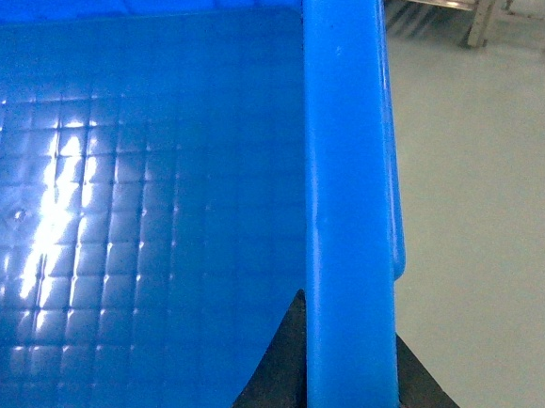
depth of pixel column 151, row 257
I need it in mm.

Depth: 238 millimeters.

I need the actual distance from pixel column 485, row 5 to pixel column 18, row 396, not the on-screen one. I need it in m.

They're about 1.686 meters apart.

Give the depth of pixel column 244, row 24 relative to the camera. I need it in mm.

Somewhere near 268 millimeters.

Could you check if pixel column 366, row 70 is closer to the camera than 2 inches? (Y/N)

N

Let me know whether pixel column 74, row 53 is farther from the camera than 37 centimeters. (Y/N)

N

